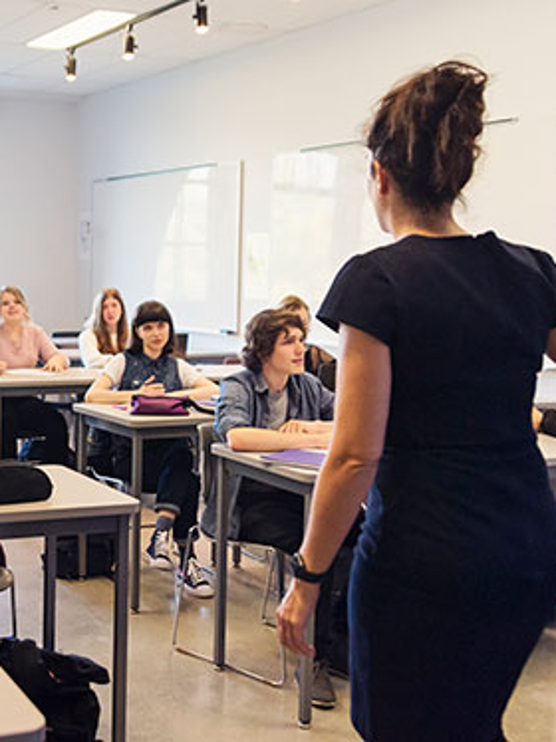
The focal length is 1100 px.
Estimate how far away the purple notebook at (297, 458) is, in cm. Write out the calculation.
Opposite edges: (260, 456), (326, 456)
Actual size ≈ 20.9 cm
Size in pixels = 326 − 260 = 66 px
Depth = focal length × actual size ÷ size in pixels = 1100 × 20.9 ÷ 66 = 348.3 cm
